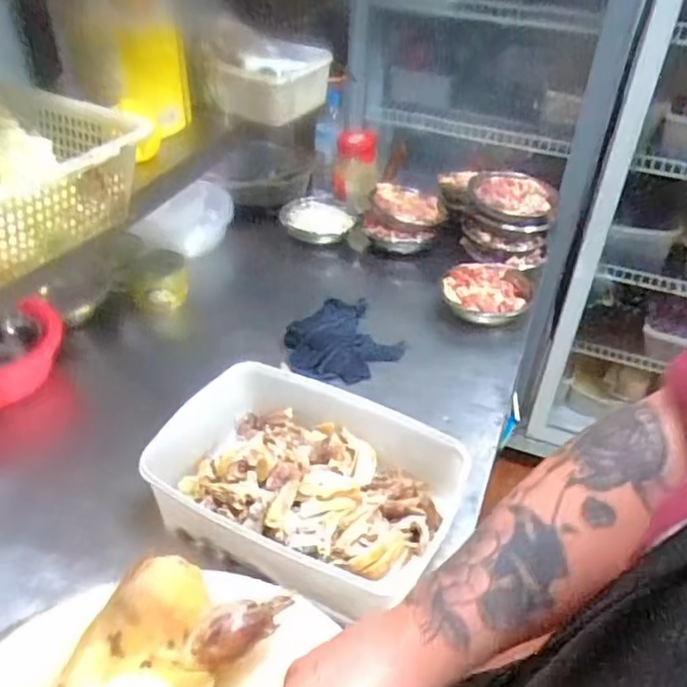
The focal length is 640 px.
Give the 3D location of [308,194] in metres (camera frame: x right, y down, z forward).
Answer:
(-0.078, -0.327, 1.408)

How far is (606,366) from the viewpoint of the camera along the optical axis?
67.27 inches

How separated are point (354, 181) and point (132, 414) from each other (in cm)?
71.5

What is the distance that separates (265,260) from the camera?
1233 mm

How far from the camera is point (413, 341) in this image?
1088mm

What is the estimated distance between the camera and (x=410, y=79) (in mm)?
1602

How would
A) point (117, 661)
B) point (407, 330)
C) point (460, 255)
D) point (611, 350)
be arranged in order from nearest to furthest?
1. point (117, 661)
2. point (407, 330)
3. point (460, 255)
4. point (611, 350)

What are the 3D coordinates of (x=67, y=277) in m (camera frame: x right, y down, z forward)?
(-0.433, -0.104, 1.009)

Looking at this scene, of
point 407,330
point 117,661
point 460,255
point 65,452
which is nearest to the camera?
point 117,661

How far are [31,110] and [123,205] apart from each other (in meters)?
0.206

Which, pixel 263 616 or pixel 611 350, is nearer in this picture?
pixel 263 616

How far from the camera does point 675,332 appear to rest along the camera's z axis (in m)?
1.669

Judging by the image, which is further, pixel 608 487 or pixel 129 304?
pixel 129 304

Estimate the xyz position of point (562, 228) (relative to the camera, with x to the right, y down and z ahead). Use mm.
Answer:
(397, -209, 1165)

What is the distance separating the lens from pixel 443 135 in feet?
4.899

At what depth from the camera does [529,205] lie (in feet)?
3.811

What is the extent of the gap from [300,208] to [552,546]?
1055 millimetres

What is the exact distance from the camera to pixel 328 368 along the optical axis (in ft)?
3.278

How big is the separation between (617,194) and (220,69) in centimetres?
72.2

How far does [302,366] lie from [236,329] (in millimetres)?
246

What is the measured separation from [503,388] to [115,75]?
73.0 cm

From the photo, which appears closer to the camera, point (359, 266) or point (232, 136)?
point (232, 136)

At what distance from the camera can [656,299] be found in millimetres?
1592
